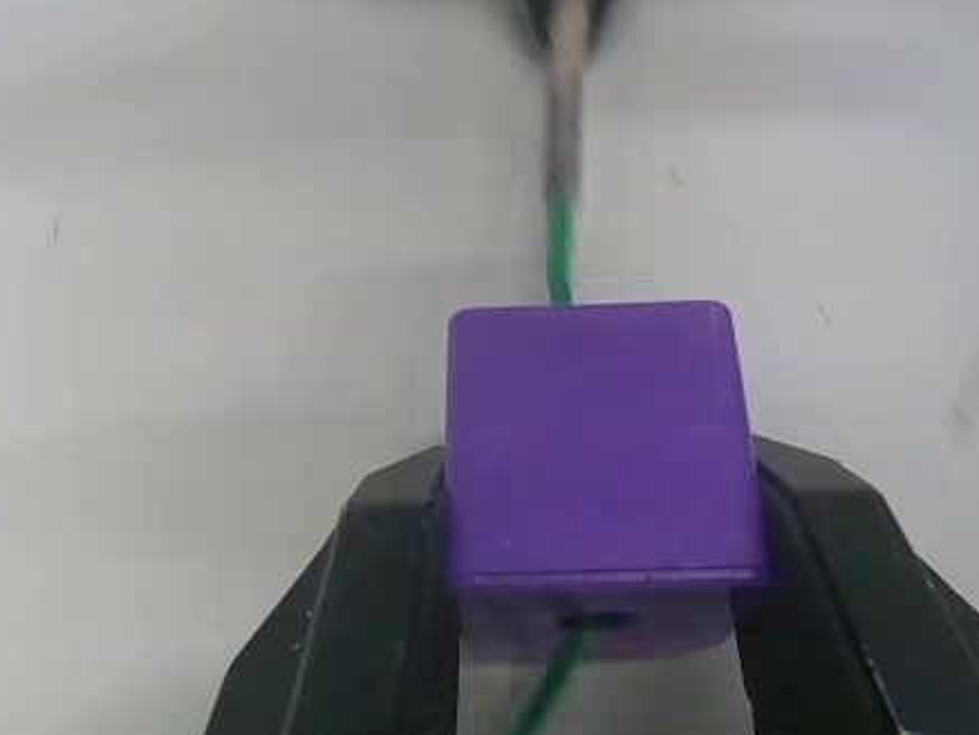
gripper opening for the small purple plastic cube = 28 mm.
